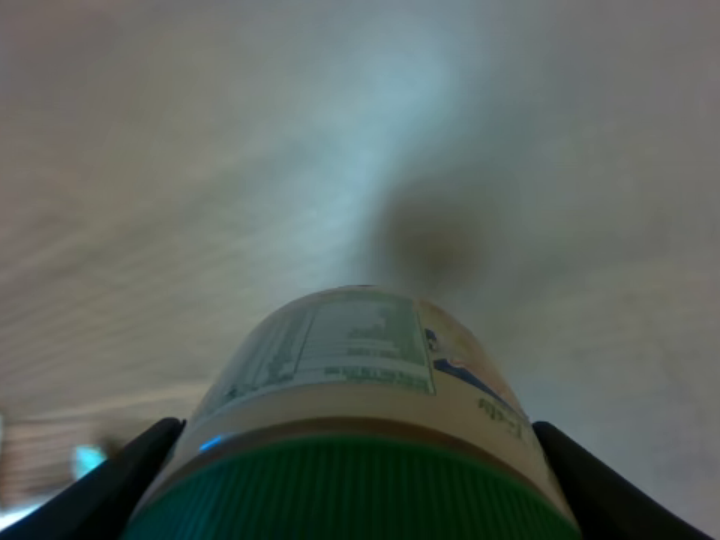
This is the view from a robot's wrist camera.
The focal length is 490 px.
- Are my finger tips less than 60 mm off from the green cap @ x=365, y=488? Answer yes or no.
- yes
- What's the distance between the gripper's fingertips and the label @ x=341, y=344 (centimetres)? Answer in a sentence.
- Measured from the fingertips, the label @ x=341, y=344 is 2.5 cm away.
